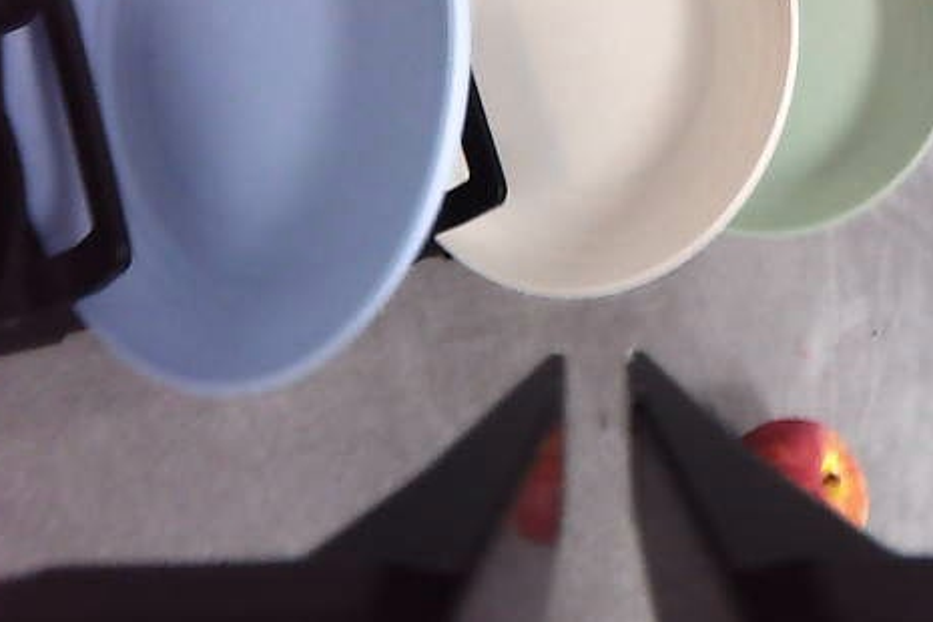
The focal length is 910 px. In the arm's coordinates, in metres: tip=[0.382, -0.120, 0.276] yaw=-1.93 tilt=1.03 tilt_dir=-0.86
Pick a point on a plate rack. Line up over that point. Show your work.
Plate rack: pixel (21, 179)
Going straight down, the gripper lands at: (107, 584)
Gap right in the picture ≈ -0.063 m
Gap up in the picture ≈ 0.119 m
Picture right, in the arm's axes = (cos(yaw), sin(yaw)) = (cos(-1.93), sin(-1.93)) = (-0.352, -0.936)
Picture up, in the arm's axes = (-sin(yaw), cos(yaw)) = (0.936, -0.352)
Move = gap right × picture right + gap up × picture up = -0.063 × (-0.352, -0.936) + 0.119 × (0.936, -0.352) = (0.134, 0.017) m
New position = tip + move = (0.382, -0.120) + (0.134, 0.017) = (0.516, -0.103) m
Length of the move = √(0.134² + 0.017²) = 0.135 m
Already lined up (within 0.02 m)? 0.135 ≥ 0.02, so no
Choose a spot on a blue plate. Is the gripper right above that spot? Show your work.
Blue plate: pixel (243, 59)
Going straight down, the gripper lands at: (107, 584)
Gap right in the picture ≈ -0.021 m, ignoring height (the point only appears right of the landing spot because of the viewpoint)
Gap up in the picture ≈ 0.141 m
Picture right, in the arm's axes = (cos(yaw), sin(yaw)) = (cos(-1.93), sin(-1.93)) = (-0.352, -0.936)
Picture up, in the arm's axes = (-sin(yaw), cos(yaw)) = (0.936, -0.352)
Move = gap right × picture right + gap up × picture up = -0.021 × (-0.352, -0.936) + 0.141 × (0.936, -0.352) = (0.139, -0.030) m
New position = tip + move = (0.382, -0.120) + (0.139, -0.030) = (0.521, -0.150) m
Length of the move = √(0.139² + (-0.030)²) = 0.142 m
Lined up (within 0.02 m)? 0.142 ≥ 0.02, so no
